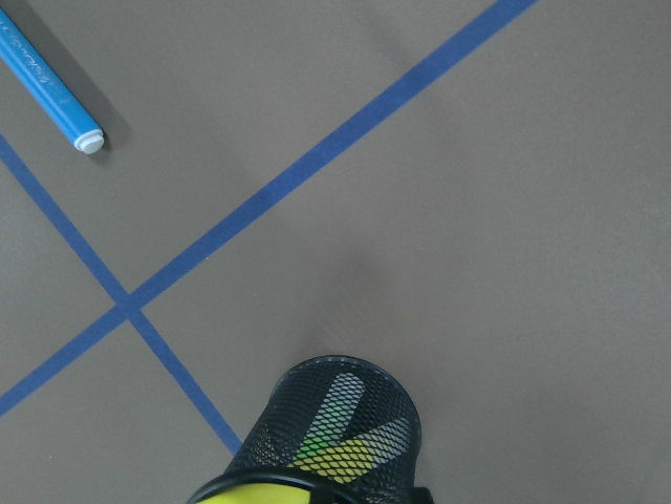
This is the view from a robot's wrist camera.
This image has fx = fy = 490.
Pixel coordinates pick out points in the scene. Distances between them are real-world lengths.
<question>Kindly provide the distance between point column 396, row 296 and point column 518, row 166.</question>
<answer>Just about 8.0 cm.</answer>
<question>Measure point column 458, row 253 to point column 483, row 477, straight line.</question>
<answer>That's roughly 11.7 cm.</answer>
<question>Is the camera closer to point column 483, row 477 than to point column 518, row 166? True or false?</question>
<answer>False</answer>
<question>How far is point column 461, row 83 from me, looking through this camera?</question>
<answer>Its depth is about 20.7 cm.</answer>
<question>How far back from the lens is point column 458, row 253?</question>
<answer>About 22.4 cm.</answer>
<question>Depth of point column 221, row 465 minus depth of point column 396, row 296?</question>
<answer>Roughly 4.4 cm farther from the camera.</answer>
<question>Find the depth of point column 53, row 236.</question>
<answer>That's 26.6 cm.</answer>
